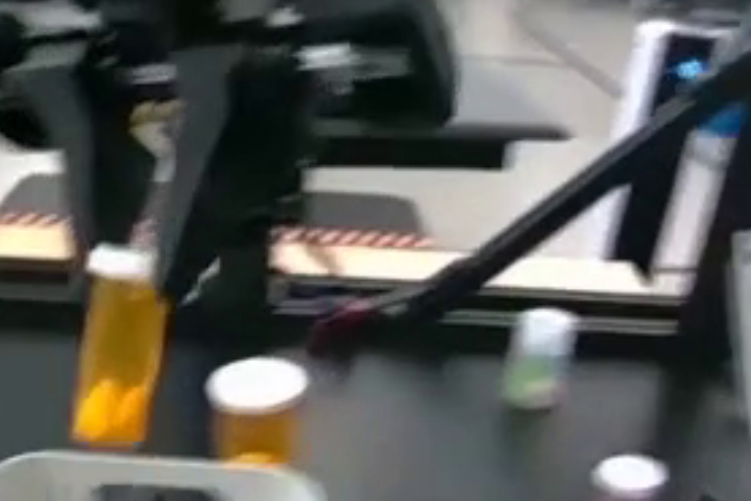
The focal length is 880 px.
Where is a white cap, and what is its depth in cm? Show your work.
Position in the image: (256, 388)
Edges: (207, 385), (305, 385)
Apparent span = 305 − 207 = 98 px
Real span ≈ 5.1 cm
Depth = focal length × real span ÷ apparent span = 880 × 5.1 ÷ 98 = 45.8 cm
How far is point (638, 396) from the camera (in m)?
0.618
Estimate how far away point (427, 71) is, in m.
0.267
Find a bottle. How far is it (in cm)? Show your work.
Position in the image: (128, 310)
Edges: (112, 444), (131, 247)
Apparent span = √((131 − 112)² + (444 − 247)²) = 198 px
Real span ≈ 6.3 cm
Depth = focal length × real span ÷ apparent span = 880 × 6.3 ÷ 198 = 28.0 cm
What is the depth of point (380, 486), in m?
0.506
